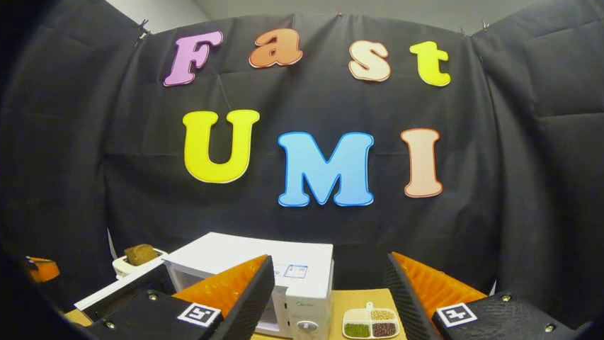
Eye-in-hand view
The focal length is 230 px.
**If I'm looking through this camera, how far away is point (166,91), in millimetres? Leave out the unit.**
820

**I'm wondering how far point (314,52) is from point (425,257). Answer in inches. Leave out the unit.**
40.8

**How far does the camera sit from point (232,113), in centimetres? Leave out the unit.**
79.4

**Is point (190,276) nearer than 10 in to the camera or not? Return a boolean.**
False

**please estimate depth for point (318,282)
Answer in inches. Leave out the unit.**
15.6

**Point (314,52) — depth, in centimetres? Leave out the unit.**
80.4

